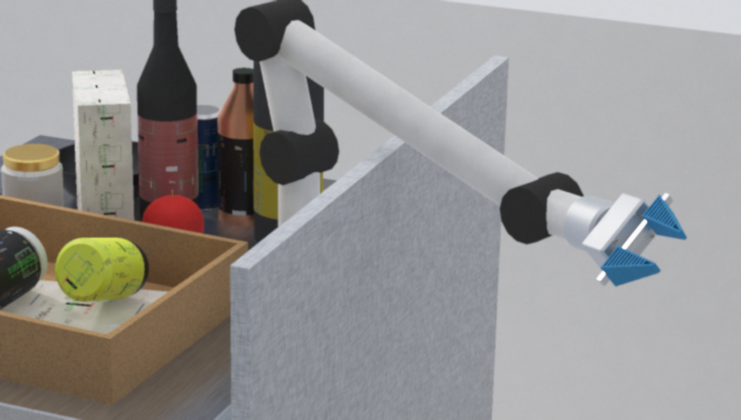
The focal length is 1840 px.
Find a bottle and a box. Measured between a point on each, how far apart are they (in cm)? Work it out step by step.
Bottle: at (237, 152), depth ≈ 234.8 cm
Box: at (103, 143), depth ≈ 220.0 cm
Difference in the image plane ≈ 15.0 cm
Depth difference = 234.8 - 220.0 = 14.8 cm
Distance = sqrt(difference in the image plane^2 + depth difference^2) = sqrt(15.0^2 + 14.8^2) = 21.1 cm
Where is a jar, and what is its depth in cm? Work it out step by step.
Pixel: (100, 269)
Edges: (102, 238), (102, 300)
Apparent span = 300 - 238 = 62 px
Real span ≈ 6.9 cm
Depth = focal length * real span / apparent span = 1840 * 6.9 / 62 = 204.8 cm
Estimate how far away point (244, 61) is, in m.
6.173
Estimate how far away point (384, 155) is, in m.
2.032
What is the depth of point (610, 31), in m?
6.637
